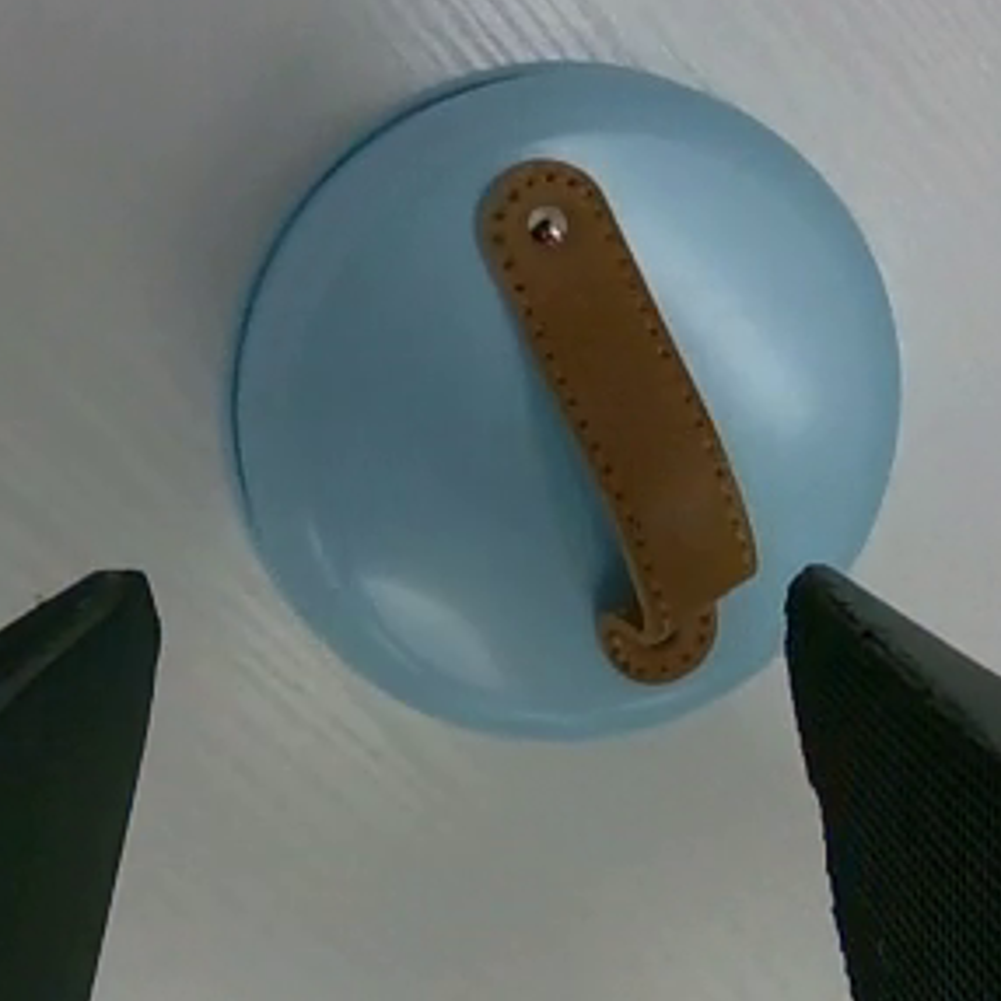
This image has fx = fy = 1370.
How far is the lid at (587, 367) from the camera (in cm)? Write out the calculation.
Physical span ≈ 10.6 cm
Edge pixels: (348, 664), (776, 133)
Span in pixels = √((776 - 348)² + (664 - 133)²) = 682 px
Distance = focal length · physical span / span in pixels = 1370 · 10.6 / 682 = 21.3 cm
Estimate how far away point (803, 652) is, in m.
0.143
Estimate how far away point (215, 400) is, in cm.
21.2
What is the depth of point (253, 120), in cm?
20.4
